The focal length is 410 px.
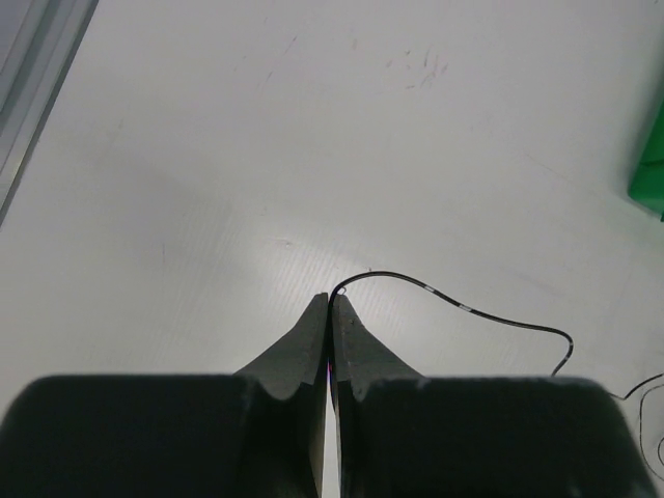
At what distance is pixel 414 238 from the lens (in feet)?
1.306

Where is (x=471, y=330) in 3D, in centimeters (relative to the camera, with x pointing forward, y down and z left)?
(42.2, 7.7, -15.7)

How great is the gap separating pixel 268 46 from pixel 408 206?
190mm

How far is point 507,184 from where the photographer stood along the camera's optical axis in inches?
16.33

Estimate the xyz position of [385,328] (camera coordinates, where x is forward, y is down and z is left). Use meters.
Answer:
(0.399, 0.070, -0.064)

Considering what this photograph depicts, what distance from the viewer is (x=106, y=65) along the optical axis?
1.084ft

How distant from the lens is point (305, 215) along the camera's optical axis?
0.373 meters

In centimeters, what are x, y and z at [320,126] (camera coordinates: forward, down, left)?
(36.9, -11.7, 0.0)

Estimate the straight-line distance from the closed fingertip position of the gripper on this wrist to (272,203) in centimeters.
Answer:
22.9

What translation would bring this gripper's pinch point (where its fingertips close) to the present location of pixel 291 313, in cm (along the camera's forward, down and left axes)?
(22.9, 3.5, 2.5)

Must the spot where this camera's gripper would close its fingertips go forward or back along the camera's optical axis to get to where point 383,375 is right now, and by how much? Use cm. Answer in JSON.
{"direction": "back", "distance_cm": 7.1}

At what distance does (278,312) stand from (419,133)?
0.707ft

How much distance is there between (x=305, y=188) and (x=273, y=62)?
11.1cm

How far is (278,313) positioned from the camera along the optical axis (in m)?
0.375

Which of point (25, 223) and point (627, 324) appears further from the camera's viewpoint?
point (627, 324)

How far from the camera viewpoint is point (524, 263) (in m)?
0.430

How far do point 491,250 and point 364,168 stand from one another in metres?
0.159

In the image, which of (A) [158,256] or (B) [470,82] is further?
(B) [470,82]

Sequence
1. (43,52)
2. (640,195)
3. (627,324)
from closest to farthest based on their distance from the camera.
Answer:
(43,52) → (640,195) → (627,324)

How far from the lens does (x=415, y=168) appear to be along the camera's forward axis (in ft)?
1.286

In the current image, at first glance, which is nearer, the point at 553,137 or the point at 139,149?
the point at 139,149

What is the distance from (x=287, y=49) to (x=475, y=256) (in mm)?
266

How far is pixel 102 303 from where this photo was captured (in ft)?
1.129

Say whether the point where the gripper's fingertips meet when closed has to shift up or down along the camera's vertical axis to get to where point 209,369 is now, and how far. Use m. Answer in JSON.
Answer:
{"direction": "down", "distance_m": 0.084}

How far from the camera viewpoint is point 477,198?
41.0cm

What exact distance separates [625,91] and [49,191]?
0.562 meters

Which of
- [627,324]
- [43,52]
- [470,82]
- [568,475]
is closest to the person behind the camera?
[568,475]
